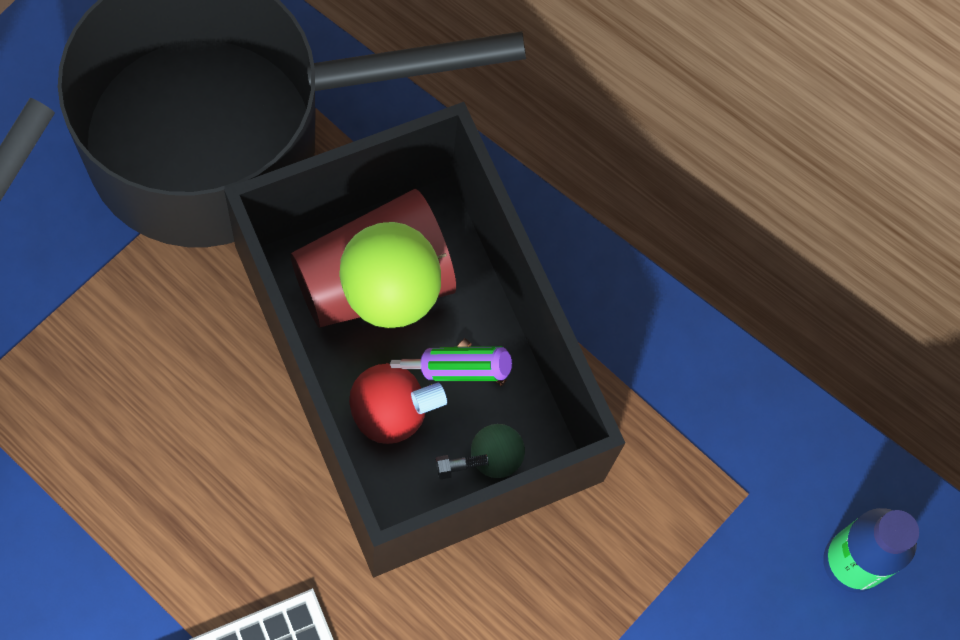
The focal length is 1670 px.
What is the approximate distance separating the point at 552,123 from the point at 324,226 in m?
0.354

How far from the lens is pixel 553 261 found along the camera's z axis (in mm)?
1404

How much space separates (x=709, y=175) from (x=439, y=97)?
1.259ft

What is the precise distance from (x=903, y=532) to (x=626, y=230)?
1.964 ft

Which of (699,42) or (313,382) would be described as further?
(699,42)

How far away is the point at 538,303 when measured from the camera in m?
1.287

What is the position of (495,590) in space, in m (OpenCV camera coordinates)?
(0.012, 0.212, 1.308)

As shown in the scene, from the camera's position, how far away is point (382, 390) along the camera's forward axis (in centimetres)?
128.7

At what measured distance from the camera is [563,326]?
1.256m

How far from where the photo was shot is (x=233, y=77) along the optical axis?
1435 millimetres

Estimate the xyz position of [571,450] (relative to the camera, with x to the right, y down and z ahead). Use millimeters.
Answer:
(74, 105, 1346)

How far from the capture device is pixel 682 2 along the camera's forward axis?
1.333m

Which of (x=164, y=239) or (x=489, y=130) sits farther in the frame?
(x=489, y=130)

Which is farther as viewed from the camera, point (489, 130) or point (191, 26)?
point (489, 130)

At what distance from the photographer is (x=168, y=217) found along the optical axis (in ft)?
4.342

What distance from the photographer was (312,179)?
4.281 ft

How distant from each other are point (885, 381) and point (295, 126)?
625 mm
